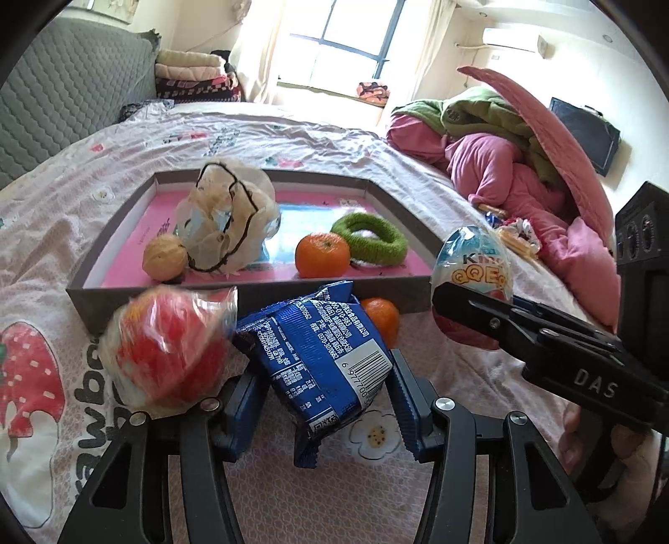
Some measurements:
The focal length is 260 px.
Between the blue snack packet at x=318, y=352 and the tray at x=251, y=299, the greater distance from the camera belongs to the tray.
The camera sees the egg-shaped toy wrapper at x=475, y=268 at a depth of 4.8 inches.
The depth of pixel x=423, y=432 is 2.6 inches.
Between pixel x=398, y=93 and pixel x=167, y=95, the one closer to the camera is pixel x=167, y=95.
